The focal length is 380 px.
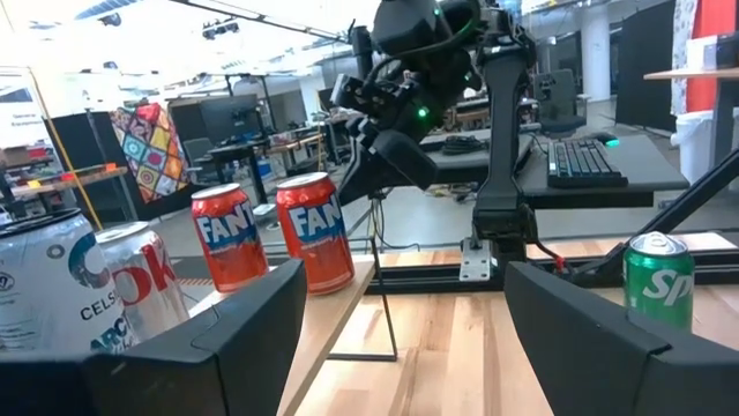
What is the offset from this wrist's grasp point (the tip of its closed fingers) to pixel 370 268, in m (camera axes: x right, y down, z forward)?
(-0.013, 0.049, 0.334)

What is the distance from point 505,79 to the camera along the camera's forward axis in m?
0.58

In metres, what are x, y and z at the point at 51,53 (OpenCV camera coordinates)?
(-3.778, -1.851, 4.349)

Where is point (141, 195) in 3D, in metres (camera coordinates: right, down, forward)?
(-3.119, -0.209, 5.001)

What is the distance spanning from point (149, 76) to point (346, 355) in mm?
5728

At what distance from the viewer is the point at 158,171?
16.967 ft

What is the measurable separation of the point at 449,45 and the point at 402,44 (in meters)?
0.05

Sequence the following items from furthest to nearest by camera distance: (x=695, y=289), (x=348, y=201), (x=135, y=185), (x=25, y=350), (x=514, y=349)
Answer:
(x=135, y=185)
(x=695, y=289)
(x=514, y=349)
(x=348, y=201)
(x=25, y=350)

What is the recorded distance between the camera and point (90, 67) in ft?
15.17

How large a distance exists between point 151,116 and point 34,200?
6.407ft

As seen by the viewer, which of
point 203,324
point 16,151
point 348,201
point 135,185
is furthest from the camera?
point 135,185

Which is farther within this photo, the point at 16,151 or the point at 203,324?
the point at 16,151

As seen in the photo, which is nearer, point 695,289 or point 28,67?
point 695,289

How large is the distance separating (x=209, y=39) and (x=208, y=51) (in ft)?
0.49

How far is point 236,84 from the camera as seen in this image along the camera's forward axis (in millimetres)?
5128

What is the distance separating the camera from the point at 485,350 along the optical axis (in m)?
0.48

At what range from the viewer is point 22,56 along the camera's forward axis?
4.16 m

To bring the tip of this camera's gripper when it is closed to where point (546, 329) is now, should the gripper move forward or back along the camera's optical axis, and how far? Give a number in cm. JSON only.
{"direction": "back", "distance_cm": 2.5}

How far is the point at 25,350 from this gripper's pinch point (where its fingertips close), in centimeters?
22.2

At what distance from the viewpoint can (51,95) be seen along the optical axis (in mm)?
4355

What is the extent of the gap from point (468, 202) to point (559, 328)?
3.76 meters

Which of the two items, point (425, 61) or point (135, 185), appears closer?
point (425, 61)

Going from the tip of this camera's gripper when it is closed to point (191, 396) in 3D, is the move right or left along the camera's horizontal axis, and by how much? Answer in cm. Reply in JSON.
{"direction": "left", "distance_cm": 3.5}

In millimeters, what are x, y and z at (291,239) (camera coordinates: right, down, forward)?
(-85, 30, 390)

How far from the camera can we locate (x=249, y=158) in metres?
4.30

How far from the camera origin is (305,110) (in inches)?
207.40

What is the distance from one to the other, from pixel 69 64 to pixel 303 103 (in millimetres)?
2811
